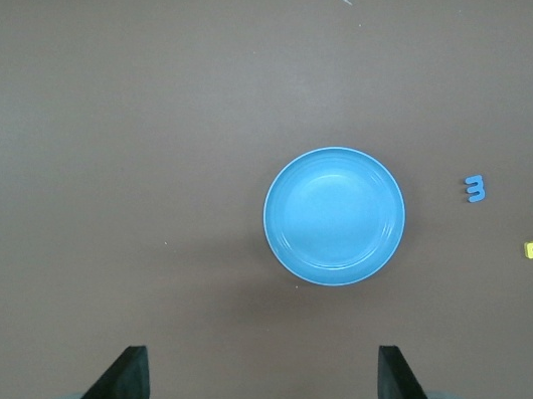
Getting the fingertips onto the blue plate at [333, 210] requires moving 74 mm right, 23 mm up and 402 mm forward.
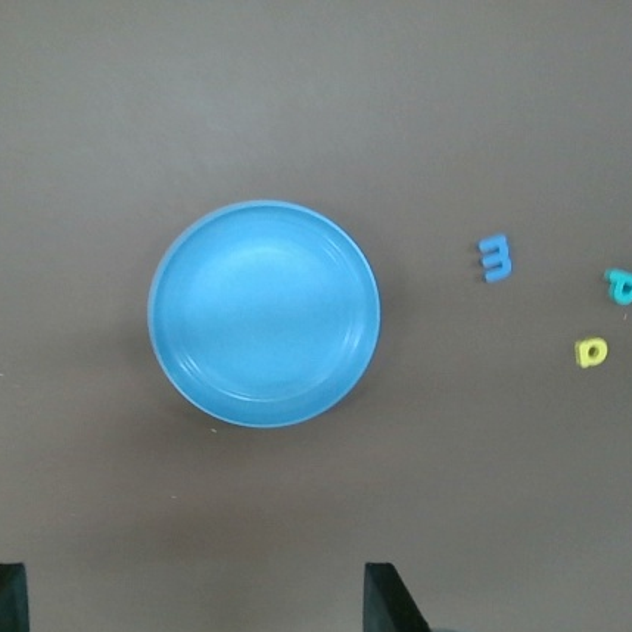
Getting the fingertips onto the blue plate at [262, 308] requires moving 36 mm right, 77 mm up and 350 mm forward.
